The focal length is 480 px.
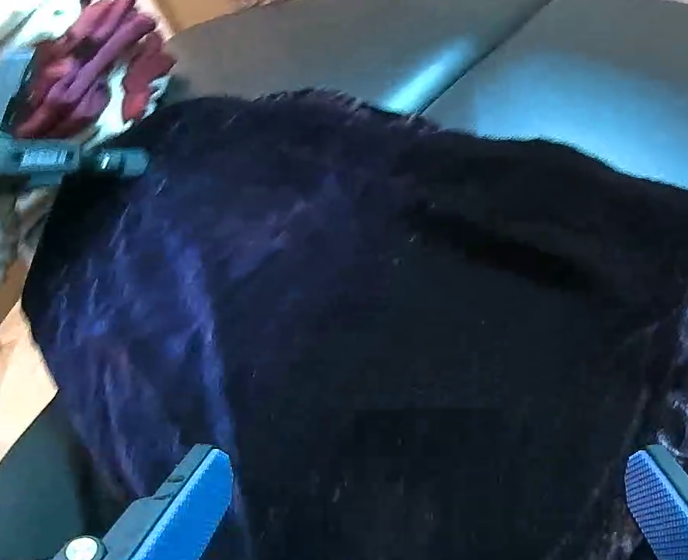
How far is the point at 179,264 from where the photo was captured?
0.286 meters

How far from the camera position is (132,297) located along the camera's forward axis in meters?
0.287

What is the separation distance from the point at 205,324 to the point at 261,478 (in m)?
0.095

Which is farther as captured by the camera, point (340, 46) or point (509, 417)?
point (340, 46)

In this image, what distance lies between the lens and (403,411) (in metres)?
0.176

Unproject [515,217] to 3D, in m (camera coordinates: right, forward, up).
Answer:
(0.078, 0.207, 0.029)

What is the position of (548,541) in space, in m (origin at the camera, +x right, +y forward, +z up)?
(0.062, 0.124, -0.083)

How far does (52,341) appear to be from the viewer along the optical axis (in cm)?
30.1

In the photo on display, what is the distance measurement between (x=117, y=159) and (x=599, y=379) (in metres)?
0.383

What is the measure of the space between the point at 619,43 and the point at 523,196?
0.205m

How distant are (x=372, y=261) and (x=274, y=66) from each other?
1.164 ft

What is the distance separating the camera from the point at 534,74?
295mm

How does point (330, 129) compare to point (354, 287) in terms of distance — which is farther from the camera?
point (330, 129)

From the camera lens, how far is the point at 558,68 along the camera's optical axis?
0.290 m

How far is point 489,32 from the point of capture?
363mm

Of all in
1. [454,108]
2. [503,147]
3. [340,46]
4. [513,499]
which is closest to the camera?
[513,499]

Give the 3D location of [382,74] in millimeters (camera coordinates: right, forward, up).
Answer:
(27, 373, 172)

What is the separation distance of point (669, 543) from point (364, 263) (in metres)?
0.185

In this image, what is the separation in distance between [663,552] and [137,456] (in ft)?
0.722

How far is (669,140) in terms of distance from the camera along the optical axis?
0.693 ft

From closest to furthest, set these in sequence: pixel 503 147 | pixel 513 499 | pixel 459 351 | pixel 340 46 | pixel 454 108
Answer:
1. pixel 513 499
2. pixel 459 351
3. pixel 503 147
4. pixel 454 108
5. pixel 340 46

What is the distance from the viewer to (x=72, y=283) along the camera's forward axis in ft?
1.088

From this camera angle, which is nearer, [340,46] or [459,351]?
[459,351]
